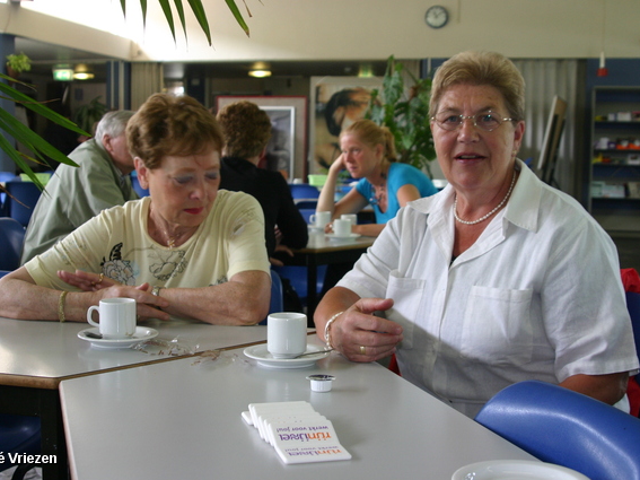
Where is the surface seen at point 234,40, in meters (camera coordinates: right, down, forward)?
(-1.44, -3.35, 11.54)

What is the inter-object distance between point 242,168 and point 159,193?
118 cm

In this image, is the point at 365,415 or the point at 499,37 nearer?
the point at 365,415

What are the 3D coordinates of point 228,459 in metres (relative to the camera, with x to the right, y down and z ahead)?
(-0.13, 0.30, 0.94)

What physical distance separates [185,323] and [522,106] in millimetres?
1034

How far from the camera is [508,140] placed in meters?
1.67

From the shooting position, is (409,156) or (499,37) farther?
(499,37)

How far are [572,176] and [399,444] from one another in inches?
461

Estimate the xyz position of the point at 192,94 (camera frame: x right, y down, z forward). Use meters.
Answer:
(-2.62, -2.99, 14.13)

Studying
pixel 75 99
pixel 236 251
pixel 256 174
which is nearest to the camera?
pixel 236 251

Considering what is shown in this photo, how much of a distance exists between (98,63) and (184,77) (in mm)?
1725

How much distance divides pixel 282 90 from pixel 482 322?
14.4 m

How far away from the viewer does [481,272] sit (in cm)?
159

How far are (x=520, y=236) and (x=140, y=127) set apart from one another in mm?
1134

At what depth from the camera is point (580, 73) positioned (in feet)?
37.6

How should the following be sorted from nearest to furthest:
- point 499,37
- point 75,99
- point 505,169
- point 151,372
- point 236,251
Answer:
point 151,372 < point 505,169 < point 236,251 < point 499,37 < point 75,99

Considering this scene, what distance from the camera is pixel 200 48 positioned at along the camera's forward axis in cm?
1178

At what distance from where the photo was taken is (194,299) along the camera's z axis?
1859mm

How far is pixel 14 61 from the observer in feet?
31.4

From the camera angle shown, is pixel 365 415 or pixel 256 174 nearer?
pixel 365 415

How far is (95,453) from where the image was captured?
3.13 ft

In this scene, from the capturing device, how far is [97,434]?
3.36 ft

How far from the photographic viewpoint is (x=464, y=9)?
11226mm
